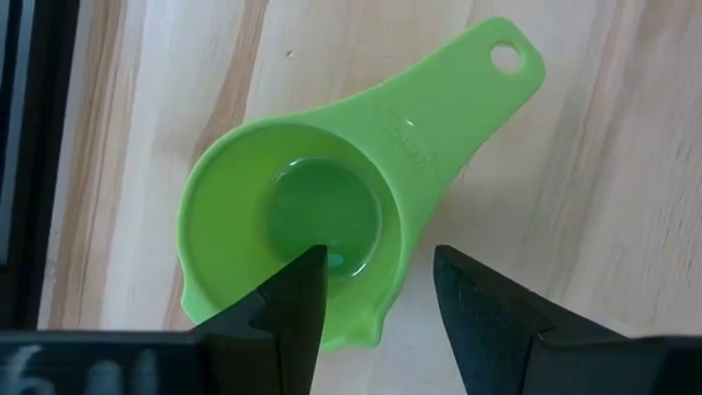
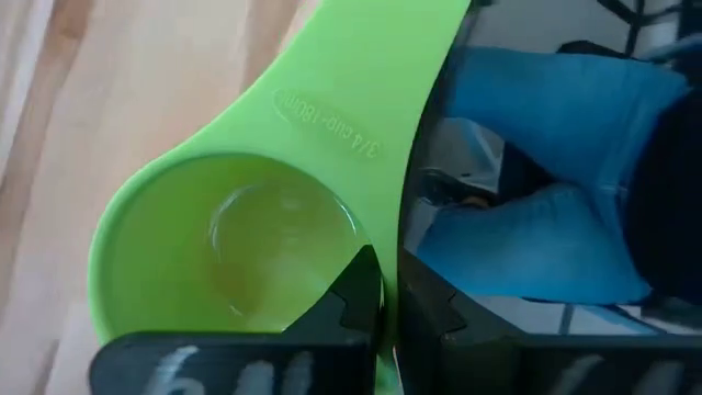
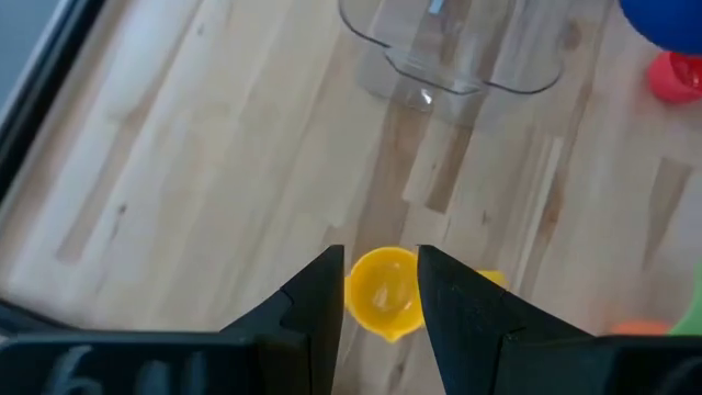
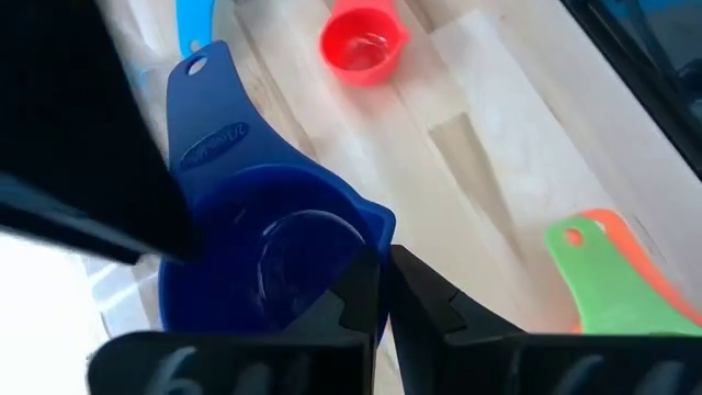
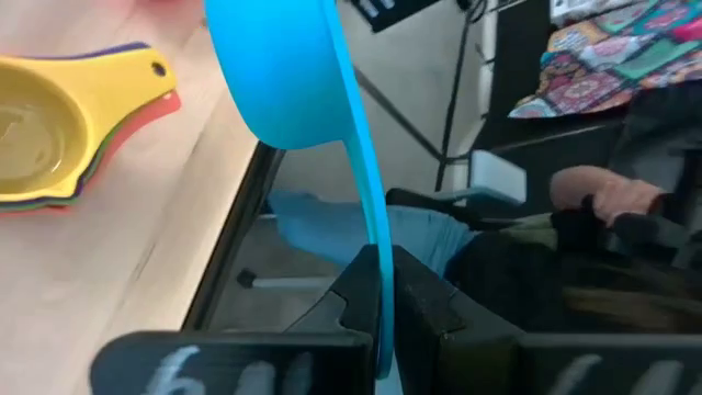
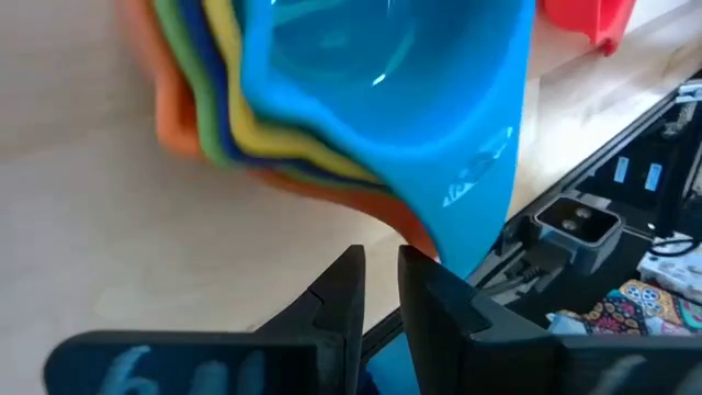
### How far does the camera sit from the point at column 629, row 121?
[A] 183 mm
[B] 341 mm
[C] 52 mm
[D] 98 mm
B

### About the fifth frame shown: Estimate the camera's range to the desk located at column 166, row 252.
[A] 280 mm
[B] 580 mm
A

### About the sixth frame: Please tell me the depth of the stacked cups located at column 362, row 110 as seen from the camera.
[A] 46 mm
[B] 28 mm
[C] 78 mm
C

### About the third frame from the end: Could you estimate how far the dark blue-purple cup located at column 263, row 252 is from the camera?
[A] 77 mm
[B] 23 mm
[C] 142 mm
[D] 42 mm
C

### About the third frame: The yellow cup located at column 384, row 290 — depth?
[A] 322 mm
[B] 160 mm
A

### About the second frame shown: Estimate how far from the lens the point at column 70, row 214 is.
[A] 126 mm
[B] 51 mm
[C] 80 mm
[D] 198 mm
D

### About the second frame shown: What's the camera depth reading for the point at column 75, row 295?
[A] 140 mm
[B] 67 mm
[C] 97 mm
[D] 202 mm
D

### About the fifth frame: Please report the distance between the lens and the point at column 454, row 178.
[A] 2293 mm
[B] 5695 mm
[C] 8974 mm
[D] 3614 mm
A

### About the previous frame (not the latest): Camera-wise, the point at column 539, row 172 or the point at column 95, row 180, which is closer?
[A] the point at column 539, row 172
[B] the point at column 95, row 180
B

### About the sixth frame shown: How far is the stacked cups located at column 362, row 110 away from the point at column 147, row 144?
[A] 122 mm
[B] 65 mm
B

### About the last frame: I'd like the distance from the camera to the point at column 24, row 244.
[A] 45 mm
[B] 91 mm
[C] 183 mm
B

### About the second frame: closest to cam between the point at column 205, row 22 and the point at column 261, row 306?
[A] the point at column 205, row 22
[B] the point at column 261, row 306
B

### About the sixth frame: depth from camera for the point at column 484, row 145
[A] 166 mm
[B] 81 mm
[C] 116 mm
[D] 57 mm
B

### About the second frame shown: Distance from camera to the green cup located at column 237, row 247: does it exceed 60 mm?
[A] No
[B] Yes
B

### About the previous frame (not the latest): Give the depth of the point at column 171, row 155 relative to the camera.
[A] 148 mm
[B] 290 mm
B

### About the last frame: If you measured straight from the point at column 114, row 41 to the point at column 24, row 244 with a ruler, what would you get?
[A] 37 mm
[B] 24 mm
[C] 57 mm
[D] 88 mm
C

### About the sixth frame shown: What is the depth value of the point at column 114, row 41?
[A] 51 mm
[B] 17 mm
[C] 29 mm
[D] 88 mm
D

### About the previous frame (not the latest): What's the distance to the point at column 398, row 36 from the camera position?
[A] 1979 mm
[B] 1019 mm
A

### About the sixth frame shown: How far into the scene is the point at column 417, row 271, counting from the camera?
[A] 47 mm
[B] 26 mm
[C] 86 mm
C

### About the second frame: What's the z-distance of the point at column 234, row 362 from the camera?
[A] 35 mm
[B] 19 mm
A

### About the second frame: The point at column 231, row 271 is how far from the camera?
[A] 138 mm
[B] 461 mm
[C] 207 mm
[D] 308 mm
A

